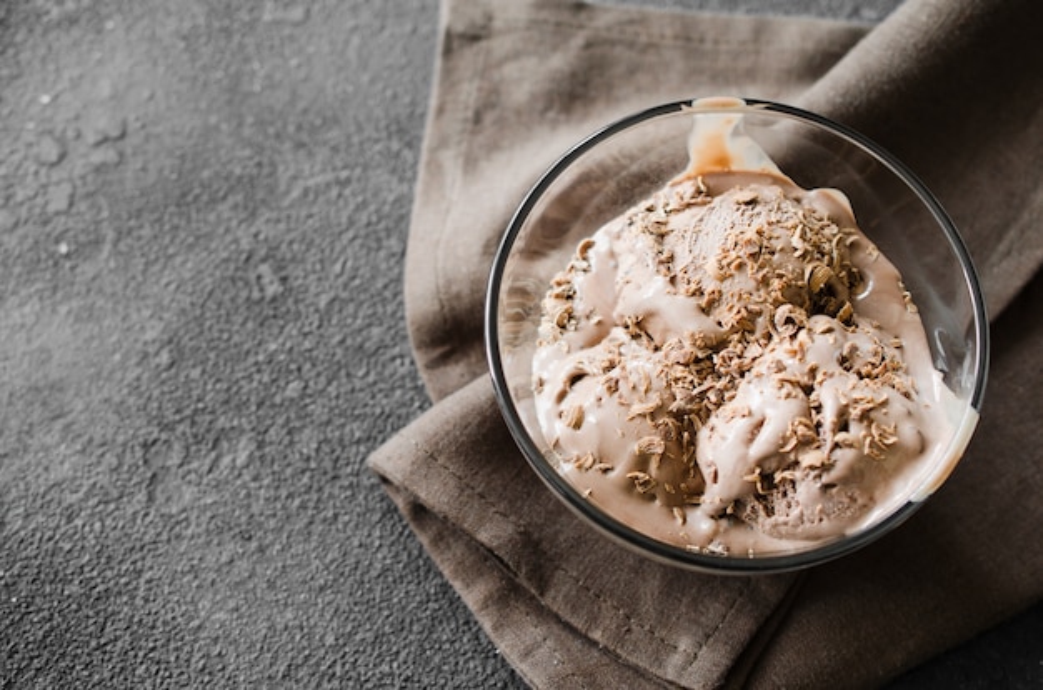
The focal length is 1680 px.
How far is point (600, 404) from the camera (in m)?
0.416
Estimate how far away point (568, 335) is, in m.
0.434
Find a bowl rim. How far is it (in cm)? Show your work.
Pixel: (603, 517)
Edges: (563, 502), (898, 162)
Size in the image = sqrt((898 - 563)^2 + (502 - 162)^2) = 477 px
Real size ≈ 11.7 cm
Depth = focal length * real size / size in the image = 1680 * 11.7 / 477 = 41.2 cm
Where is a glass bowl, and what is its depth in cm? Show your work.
Pixel: (810, 164)
Edges: (495, 269), (980, 304)
Size in the image = sqrt((980 - 495)^2 + (304 - 269)^2) = 486 px
Real size ≈ 13.1 cm
Depth = focal length * real size / size in the image = 1680 * 13.1 / 486 = 45.3 cm
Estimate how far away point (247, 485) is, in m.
0.480
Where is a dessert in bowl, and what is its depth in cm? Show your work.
Pixel: (737, 334)
Edges: (497, 254), (977, 419)
Size in the image = sqrt((977 - 497)^2 + (419 - 254)^2) = 508 px
Real size ≈ 12.8 cm
Depth = focal length * real size / size in the image = 1680 * 12.8 / 508 = 42.3 cm
